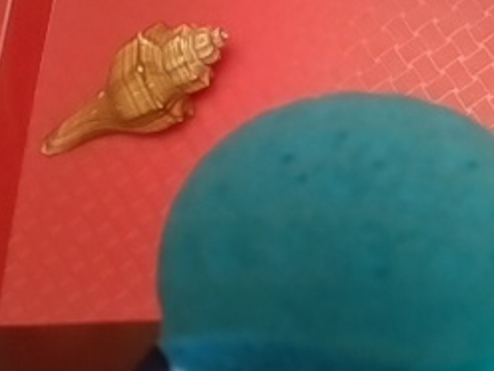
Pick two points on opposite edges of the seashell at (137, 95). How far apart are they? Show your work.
Physical size ≈ 2.9 cm
Endpoints: (108, 71), (174, 126)
Size in the image = √((174 - 108)² + (126 - 71)²) = 86 px
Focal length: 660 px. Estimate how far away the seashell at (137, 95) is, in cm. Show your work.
Distance from the camera = focal length · physical size / size in the image = 660 · 2.9 / 86 = 22.3 cm
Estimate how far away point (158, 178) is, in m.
0.246
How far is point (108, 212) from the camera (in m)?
0.247
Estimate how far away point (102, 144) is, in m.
0.248
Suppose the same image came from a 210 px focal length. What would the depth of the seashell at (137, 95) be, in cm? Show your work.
Distance from the camera = focal length · physical size / size in the image = 210 · 2.9 / 86 = 7.1 cm
